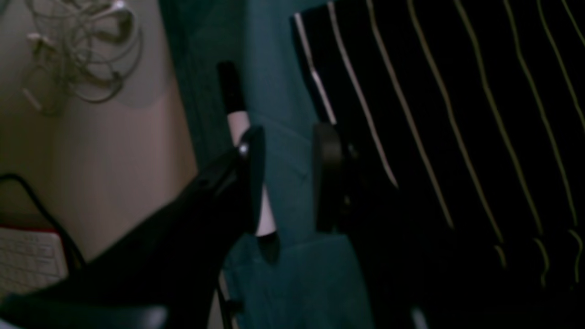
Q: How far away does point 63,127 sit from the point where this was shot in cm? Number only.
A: 24.2
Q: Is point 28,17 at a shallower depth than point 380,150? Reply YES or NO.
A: NO
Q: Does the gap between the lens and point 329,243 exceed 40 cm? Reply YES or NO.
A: NO
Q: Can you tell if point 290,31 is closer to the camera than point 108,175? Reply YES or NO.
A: YES
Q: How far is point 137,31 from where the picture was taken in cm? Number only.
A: 22.2
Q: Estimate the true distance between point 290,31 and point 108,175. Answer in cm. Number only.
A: 21.2
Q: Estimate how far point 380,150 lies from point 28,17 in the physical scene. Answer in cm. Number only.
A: 36.9
